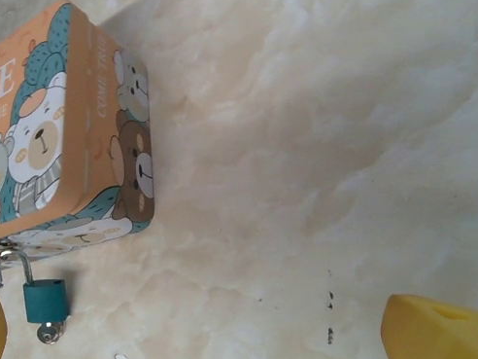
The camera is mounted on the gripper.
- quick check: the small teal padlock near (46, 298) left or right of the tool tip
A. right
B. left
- B. left
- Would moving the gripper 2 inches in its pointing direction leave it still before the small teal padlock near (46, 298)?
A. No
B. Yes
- B. Yes
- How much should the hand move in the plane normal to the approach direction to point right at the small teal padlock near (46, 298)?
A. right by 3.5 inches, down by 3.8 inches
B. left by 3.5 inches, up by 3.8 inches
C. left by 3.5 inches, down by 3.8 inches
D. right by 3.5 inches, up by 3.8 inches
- C. left by 3.5 inches, down by 3.8 inches
